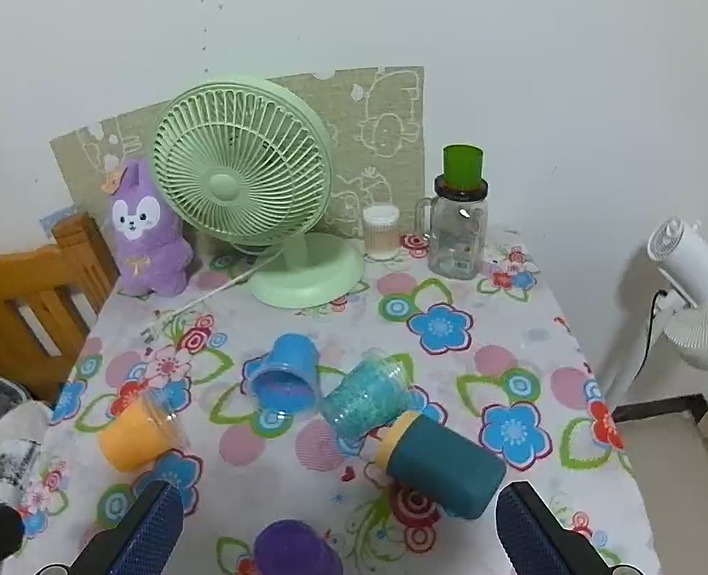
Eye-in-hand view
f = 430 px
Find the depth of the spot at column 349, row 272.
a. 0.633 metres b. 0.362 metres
a

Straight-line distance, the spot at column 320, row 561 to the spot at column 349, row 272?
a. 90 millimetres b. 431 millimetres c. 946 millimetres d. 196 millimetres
b

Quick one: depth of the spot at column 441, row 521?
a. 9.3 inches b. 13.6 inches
b

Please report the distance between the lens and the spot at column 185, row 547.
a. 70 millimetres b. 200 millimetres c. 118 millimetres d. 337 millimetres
d

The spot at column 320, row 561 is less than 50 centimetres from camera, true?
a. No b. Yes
b

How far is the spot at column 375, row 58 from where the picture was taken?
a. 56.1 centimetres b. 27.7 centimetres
a

